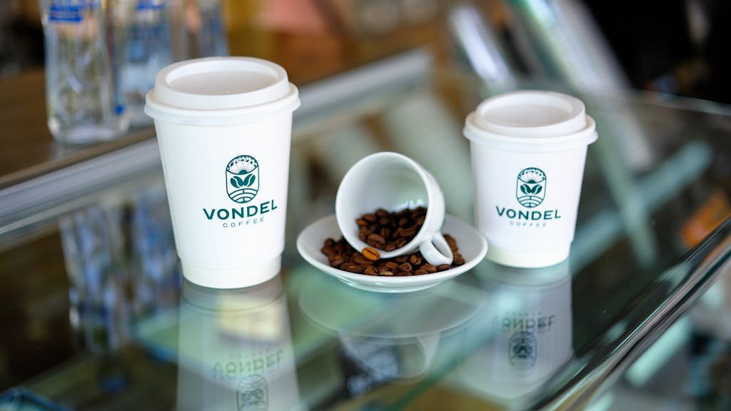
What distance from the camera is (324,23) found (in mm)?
2354

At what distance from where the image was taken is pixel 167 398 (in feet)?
1.79

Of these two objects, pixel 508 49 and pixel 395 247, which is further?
pixel 508 49

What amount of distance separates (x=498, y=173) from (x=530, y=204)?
37mm

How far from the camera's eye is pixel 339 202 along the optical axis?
2.35 ft

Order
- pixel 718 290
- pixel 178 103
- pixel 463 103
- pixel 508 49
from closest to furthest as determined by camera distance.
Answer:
pixel 178 103
pixel 463 103
pixel 718 290
pixel 508 49

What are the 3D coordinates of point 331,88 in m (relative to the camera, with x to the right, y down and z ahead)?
(-0.05, -0.16, 1.16)

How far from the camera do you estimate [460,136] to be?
1.06 m

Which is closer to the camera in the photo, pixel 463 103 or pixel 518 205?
pixel 518 205

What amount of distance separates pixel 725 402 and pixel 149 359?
3.42 ft

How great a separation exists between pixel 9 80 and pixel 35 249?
49 centimetres

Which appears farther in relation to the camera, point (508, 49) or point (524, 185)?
point (508, 49)

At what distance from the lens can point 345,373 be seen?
0.58 meters

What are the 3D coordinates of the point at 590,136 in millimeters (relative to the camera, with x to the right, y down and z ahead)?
(186, -57, 696)

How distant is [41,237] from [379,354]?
36 cm

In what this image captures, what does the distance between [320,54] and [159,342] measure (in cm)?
74

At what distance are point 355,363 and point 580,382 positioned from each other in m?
0.15

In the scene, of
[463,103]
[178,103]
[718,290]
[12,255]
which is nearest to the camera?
[178,103]

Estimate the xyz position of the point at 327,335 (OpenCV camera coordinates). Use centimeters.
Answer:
(-3, 10, 63)

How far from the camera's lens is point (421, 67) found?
131cm

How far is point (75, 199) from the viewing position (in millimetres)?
855

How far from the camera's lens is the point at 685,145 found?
103cm

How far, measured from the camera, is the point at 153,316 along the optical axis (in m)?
0.66
